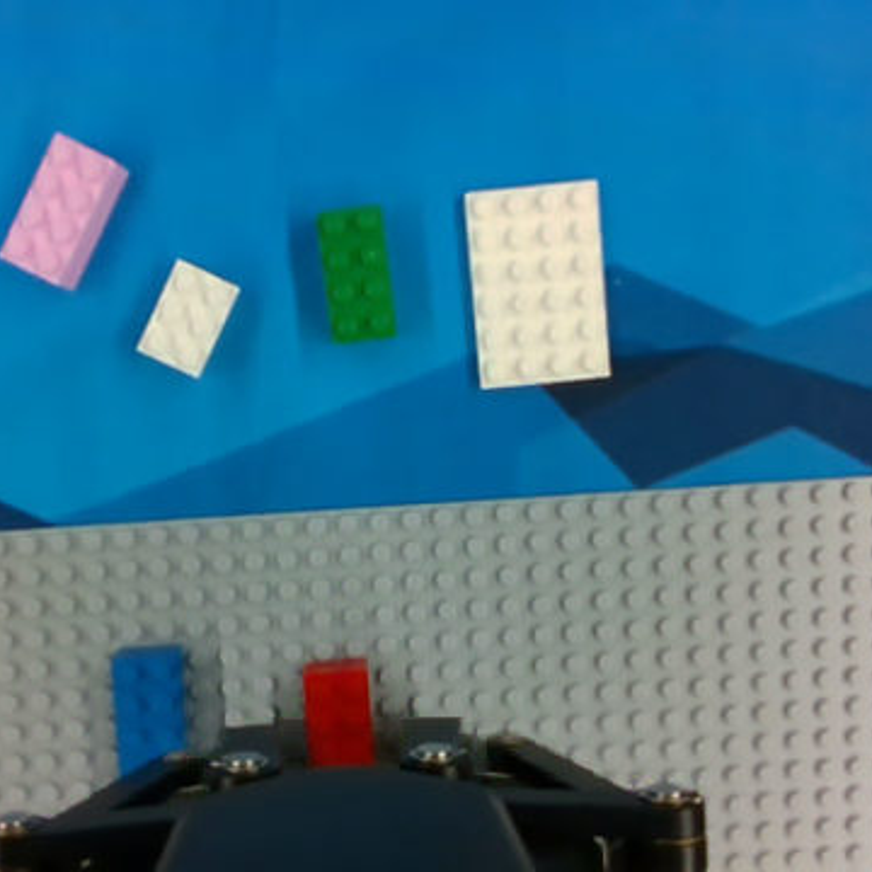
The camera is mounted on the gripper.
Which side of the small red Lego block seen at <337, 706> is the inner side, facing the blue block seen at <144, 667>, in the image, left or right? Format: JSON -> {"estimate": "left"}
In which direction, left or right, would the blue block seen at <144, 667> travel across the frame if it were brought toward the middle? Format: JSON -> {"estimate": "right"}
